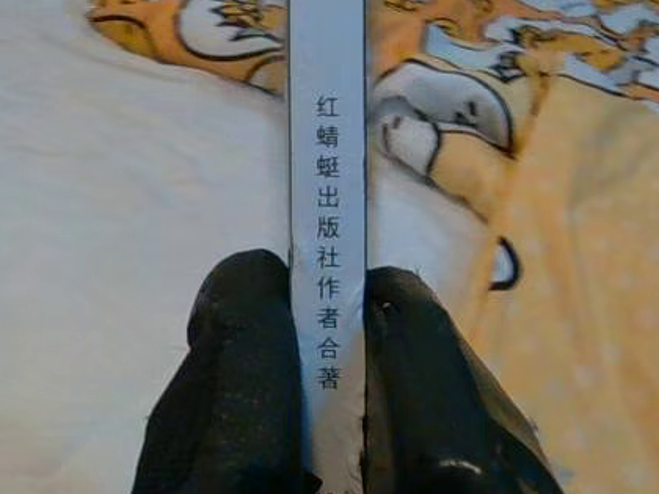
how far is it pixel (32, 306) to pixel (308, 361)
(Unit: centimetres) 31.5 centimetres
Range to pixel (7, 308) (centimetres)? 34.5 centimetres
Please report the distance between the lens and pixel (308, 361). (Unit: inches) 3.2 inches
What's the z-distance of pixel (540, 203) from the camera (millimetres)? 398 millimetres
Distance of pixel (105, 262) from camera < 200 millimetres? nope
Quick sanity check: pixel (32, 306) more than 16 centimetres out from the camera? yep
